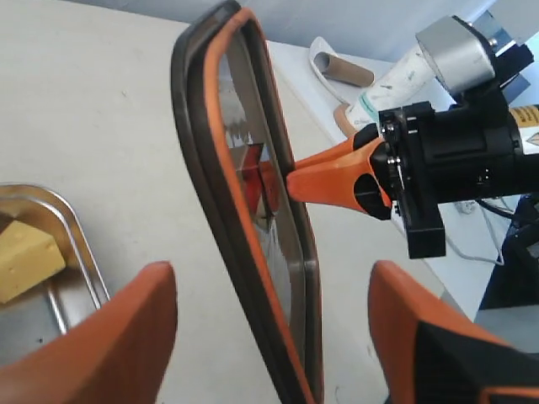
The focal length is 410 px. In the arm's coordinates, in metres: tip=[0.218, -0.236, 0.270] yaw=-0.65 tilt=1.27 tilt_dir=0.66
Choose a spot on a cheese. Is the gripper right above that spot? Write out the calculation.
Cheese: at (30, 256)
Where the gripper would land: below the picture
Offset right in the picture ≈ -0.039 m
Offset up in the picture ≈ 0.136 m
Picture right, in the arm's axes = (cos(yaw), sin(yaw)) = (cos(-0.65), sin(-0.65)) = (0.796, -0.605)
Picture up, in the arm's axes = (-sin(yaw), cos(yaw)) = (0.605, 0.796)
Move = offset right · picture right + offset up · picture up = -0.039 · (0.796, -0.605) + 0.136 · (0.605, 0.796) = (0.051, 0.132) m
Goal = tip + move = (0.218, -0.236) + (0.051, 0.132) = (0.269, -0.104) m
Length of the move = √(0.051² + 0.132²) = 0.142 m
Lined up (within 0.02 m)? 0.142 ≥ 0.02, so no
